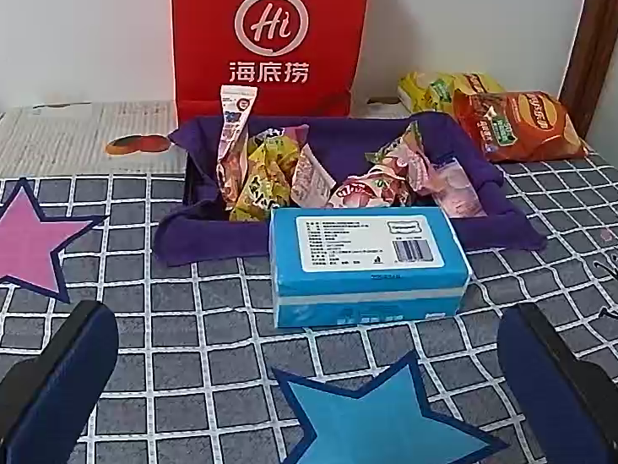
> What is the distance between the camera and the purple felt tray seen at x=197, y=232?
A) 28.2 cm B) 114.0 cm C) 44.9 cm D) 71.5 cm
C)
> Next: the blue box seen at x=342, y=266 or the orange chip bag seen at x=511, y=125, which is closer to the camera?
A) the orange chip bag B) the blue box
B)
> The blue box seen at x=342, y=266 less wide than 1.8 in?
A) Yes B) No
B)
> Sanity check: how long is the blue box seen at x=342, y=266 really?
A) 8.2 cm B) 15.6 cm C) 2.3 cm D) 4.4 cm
B)
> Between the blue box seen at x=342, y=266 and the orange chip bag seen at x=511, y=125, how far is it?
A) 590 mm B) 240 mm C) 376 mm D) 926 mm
C)
